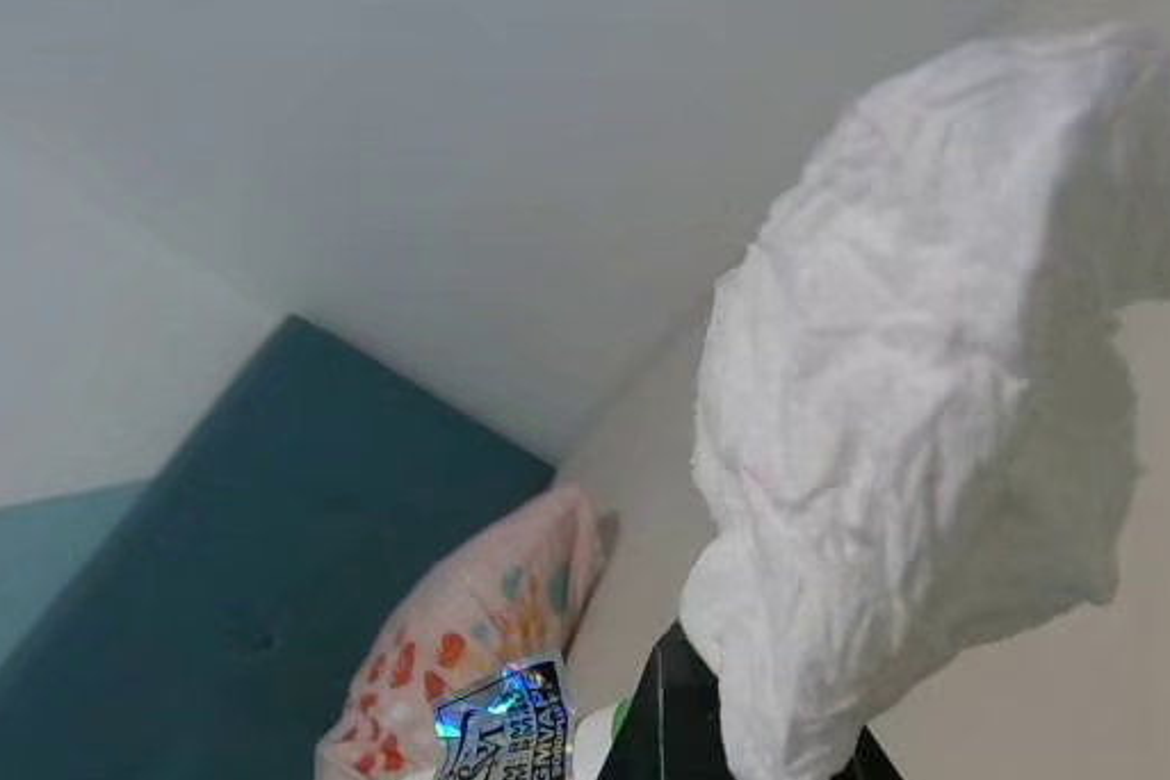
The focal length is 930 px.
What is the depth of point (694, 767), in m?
0.074
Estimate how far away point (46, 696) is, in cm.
93.0
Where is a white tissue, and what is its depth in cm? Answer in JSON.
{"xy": [913, 457], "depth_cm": 6.7}
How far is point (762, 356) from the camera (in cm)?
8.0
